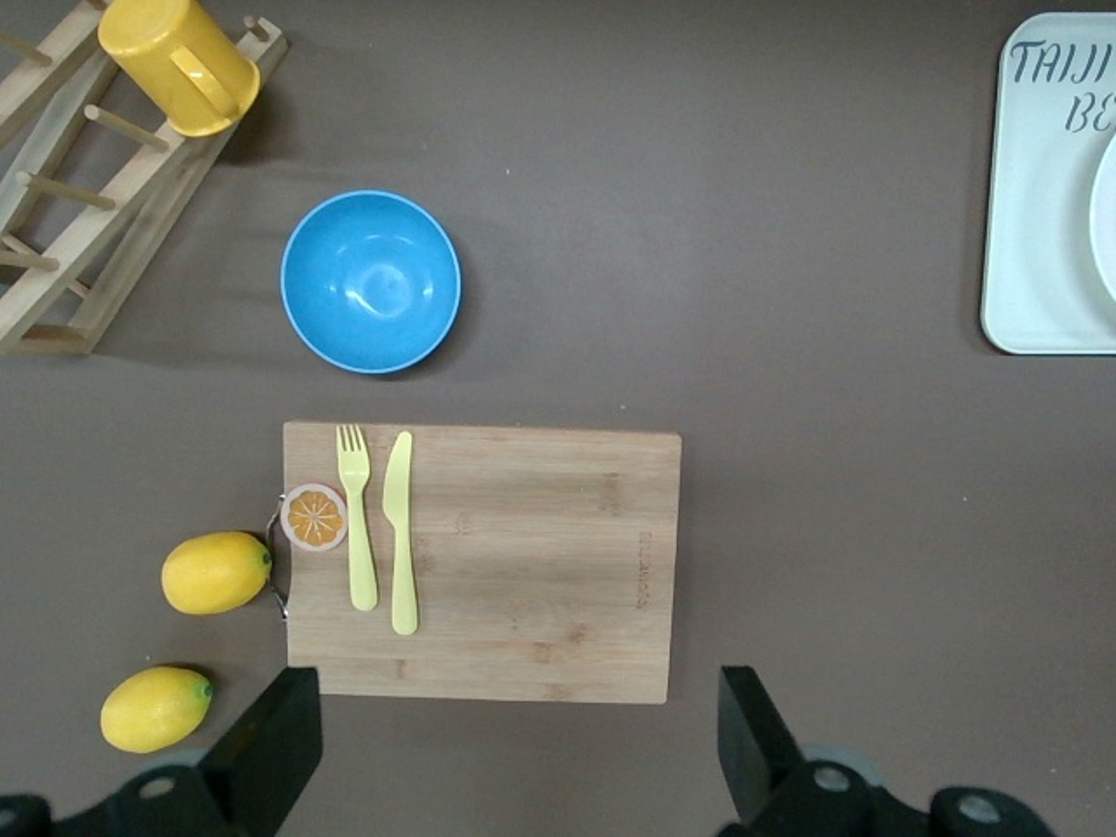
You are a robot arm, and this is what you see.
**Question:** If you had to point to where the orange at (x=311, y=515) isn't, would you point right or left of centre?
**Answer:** right

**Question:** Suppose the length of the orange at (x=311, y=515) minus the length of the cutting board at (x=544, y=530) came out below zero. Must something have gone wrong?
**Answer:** no

